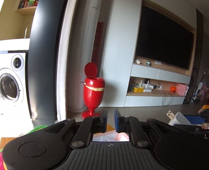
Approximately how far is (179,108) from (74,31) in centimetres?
251.5

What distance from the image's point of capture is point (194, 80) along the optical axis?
2.26 m

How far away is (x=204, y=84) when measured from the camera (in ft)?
8.27

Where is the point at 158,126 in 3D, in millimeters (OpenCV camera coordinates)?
(45, 35, 79)

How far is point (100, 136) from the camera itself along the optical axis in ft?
1.17

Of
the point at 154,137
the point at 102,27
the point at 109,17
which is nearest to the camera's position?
the point at 154,137

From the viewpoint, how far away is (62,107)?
1.17 m

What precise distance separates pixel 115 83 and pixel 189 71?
77.37 inches

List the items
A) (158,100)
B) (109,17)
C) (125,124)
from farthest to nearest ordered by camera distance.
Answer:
(158,100), (109,17), (125,124)

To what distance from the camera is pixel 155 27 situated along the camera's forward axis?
163.3 centimetres

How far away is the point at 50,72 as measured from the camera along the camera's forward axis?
1.04m

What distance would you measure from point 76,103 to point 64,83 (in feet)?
1.40

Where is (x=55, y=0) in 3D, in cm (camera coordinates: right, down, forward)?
(-52.6, -86.6, 81.5)

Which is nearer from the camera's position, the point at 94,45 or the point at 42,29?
the point at 42,29

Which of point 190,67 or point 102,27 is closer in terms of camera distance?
point 102,27

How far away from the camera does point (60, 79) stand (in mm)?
1078

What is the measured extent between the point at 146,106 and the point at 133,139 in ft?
6.83

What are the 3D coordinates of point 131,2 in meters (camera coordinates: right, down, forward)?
(0.411, -1.308, 1.360)

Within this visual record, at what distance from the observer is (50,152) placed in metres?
0.05

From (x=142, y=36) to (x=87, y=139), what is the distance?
74.35 inches

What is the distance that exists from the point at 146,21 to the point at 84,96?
5.118ft

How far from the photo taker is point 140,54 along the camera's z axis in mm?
1735

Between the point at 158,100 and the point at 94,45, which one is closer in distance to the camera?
the point at 94,45
